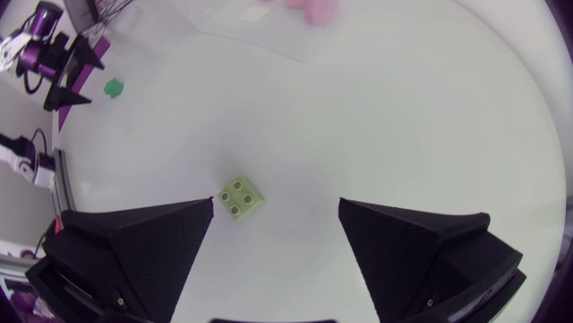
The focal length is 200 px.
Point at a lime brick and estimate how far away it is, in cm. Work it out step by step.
Pixel: (240, 196)
Endpoints: (229, 183), (250, 211)
Size in pixels = √((250 − 229)² + (211 − 183)²) = 35 px
Real size ≈ 3.4 cm
Distance = focal length × real size ÷ size in pixels = 200 × 3.4 ÷ 35 = 19.4 cm
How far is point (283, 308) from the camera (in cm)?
15.9
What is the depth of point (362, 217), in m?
0.08
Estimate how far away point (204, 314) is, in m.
0.17
